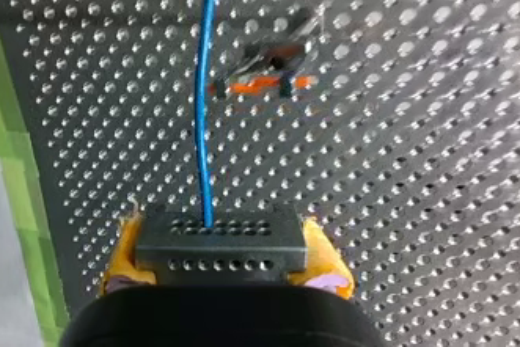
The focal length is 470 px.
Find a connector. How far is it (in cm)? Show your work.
Pixel: (223, 258)
Edges: (137, 244), (305, 246)
Apparent size = √((305 - 137)² + (246 - 244)²) = 168 px
Real size ≈ 4.0 cm
Distance from the camera = focal length × real size / apparent size = 470 × 4.0 / 168 = 11.2 cm
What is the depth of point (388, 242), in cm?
36.5
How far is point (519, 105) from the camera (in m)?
0.298
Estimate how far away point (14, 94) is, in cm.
41.3
